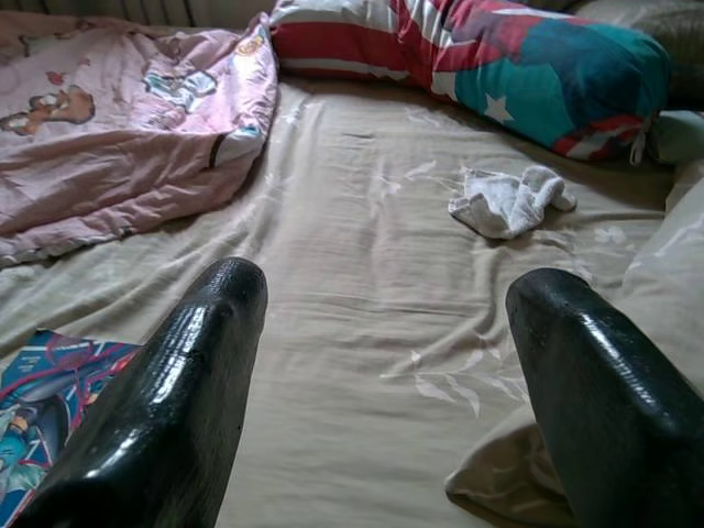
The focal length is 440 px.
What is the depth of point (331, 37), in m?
0.94
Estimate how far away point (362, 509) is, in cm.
35.8
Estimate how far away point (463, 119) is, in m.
0.86
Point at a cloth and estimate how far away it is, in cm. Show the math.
Pixel: (507, 200)
Edges: (448, 207), (575, 198)
Size in the image = √((575 - 448)² + (207 - 198)²) = 127 px
True size ≈ 19.7 cm
Distance = focal length × true size / size in the image = 440 × 19.7 / 127 = 68.3 cm
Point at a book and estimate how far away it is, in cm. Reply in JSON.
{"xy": [45, 396], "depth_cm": 42.3}
